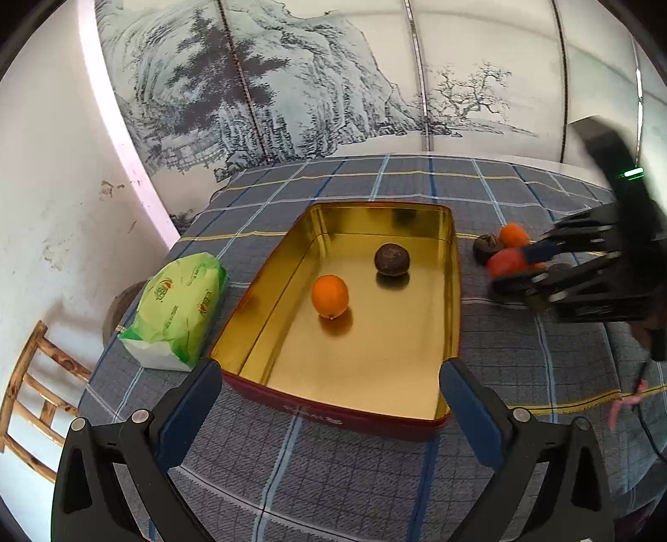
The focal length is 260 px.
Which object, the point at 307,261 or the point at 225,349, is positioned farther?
the point at 307,261

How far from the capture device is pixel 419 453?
14.1 centimetres

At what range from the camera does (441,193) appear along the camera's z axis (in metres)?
0.400

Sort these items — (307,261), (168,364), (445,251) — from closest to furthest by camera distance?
(168,364), (445,251), (307,261)

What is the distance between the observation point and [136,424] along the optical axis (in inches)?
2.02

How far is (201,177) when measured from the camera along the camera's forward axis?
0.788m

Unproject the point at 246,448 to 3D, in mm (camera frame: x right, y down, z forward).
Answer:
(-69, 138, 161)

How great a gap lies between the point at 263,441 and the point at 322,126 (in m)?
0.756

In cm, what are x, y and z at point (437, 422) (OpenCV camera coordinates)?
(5.8, 8.2, 11.7)

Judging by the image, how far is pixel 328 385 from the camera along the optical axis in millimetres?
197

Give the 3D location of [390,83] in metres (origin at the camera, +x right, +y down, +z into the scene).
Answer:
(0.160, -0.526, 0.577)

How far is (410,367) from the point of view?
195 millimetres

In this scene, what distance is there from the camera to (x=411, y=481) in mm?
126

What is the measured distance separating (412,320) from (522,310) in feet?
0.383

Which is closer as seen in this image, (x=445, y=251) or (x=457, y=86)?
(x=445, y=251)

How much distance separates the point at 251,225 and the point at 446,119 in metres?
0.629

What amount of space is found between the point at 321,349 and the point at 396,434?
0.340 ft

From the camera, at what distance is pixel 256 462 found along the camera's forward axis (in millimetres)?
152

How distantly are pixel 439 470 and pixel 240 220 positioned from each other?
1.532 feet

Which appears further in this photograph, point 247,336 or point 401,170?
point 401,170

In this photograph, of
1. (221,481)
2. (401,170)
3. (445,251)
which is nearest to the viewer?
(221,481)

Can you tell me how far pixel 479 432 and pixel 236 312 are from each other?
0.643ft

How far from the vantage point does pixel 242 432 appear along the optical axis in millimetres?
173
